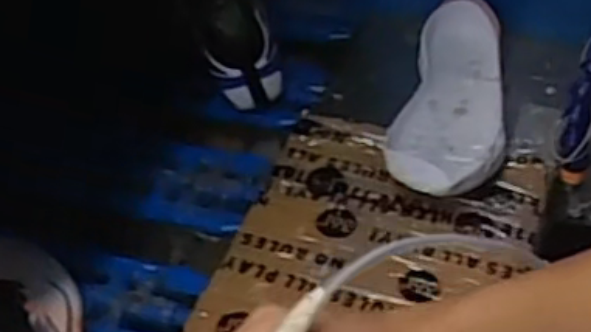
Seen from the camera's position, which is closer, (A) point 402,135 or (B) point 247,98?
(A) point 402,135

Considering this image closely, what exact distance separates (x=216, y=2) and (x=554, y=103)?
336 millimetres

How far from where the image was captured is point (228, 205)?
81.8 cm

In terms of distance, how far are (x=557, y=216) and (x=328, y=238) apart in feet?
0.76

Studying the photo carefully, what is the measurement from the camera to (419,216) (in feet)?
2.39

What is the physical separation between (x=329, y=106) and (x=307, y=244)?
0.19 m

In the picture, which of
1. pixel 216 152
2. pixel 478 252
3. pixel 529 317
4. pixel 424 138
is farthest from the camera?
pixel 216 152

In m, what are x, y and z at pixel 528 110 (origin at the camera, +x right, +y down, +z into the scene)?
(0.219, -0.053, 0.802)

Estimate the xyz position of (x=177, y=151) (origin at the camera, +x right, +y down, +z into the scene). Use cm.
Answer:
(-11.3, -1.4, 87.5)

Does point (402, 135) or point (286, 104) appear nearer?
point (402, 135)

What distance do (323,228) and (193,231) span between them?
16.7cm

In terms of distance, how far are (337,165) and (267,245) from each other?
0.10m

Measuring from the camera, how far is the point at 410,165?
70.0cm

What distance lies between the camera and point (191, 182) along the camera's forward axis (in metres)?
0.83

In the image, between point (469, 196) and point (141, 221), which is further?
point (141, 221)

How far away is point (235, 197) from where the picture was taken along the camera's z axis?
2.677ft

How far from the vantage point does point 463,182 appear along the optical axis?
696 millimetres

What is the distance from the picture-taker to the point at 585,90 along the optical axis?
27.70 inches

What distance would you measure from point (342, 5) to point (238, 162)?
257 mm

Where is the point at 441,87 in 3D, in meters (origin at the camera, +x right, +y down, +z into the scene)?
(0.136, -0.074, 0.805)

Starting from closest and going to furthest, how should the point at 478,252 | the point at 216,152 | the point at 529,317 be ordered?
the point at 529,317, the point at 478,252, the point at 216,152

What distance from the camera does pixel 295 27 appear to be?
1005 millimetres

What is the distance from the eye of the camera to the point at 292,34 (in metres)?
1.01
